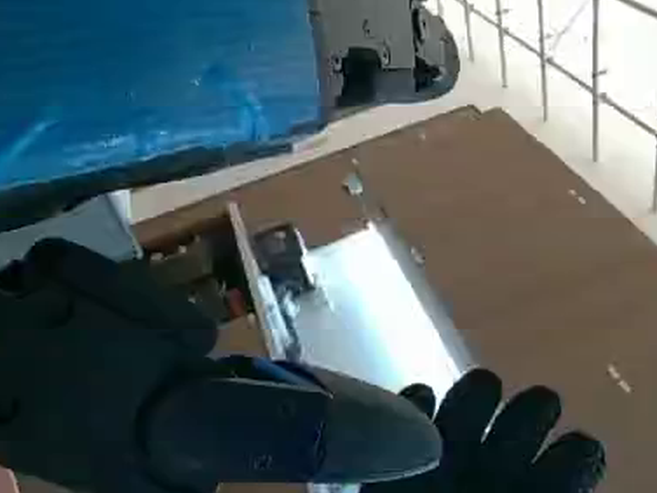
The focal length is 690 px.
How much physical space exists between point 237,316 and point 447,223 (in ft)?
3.409

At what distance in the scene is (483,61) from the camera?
15.005 ft

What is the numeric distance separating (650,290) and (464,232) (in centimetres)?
83.6

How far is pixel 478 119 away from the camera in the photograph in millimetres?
3823

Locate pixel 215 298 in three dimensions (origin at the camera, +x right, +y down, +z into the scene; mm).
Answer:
(-520, 243, 3157)

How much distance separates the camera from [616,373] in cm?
228.2

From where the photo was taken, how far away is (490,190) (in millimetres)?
3278

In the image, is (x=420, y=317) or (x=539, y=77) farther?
(x=539, y=77)

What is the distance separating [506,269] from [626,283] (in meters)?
0.468

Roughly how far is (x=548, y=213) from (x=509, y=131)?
762 millimetres

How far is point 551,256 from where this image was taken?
2812mm

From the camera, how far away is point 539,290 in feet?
8.798

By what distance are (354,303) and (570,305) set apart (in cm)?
94.0

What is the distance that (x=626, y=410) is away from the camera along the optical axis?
2161mm

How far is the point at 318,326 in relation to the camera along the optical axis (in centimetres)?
300.2

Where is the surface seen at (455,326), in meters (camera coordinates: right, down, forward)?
(0.492, 0.310, 2.625)

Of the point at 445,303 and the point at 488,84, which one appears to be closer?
the point at 445,303

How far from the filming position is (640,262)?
2.666m

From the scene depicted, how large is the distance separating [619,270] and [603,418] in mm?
728

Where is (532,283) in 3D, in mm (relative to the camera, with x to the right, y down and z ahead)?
(817, 147, 2719)
